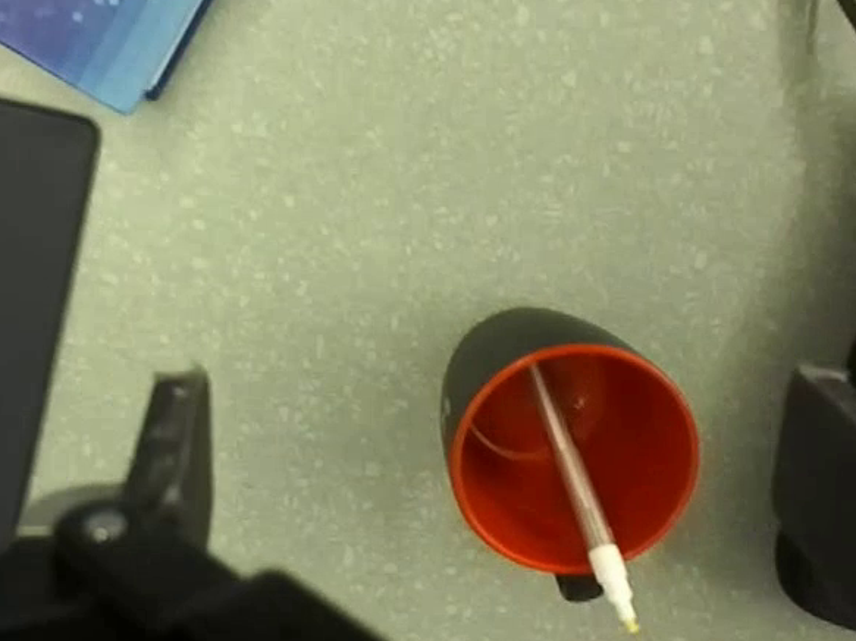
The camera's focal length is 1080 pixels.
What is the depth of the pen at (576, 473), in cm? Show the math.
Real size ≈ 10.1 cm
Edges: (546, 380), (630, 633)
Size in pixels = √((630 − 546)² + (633 − 380)²) = 267 px
Depth = focal length × real size / size in pixels = 1080 × 10.1 / 267 = 40.9 cm
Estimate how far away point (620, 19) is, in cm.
43.6
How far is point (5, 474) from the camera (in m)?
0.48
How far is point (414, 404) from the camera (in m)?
0.48
